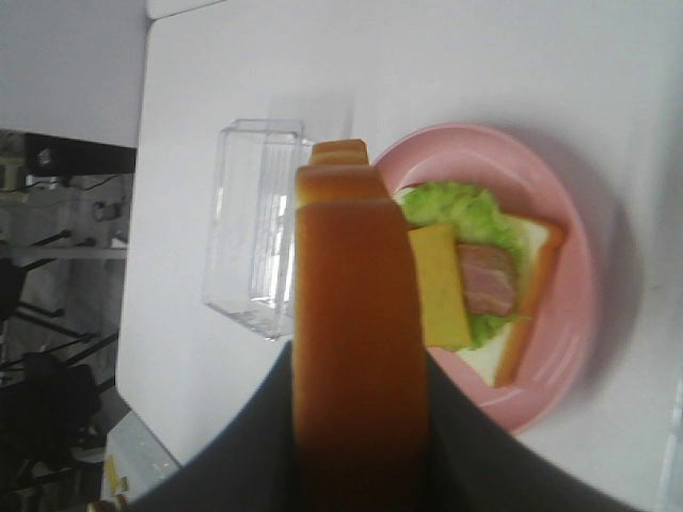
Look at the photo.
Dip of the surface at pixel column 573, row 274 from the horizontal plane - 31 deg
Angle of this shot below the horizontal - 43 deg
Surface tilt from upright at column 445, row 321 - 82 deg
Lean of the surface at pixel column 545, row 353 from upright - 80 deg
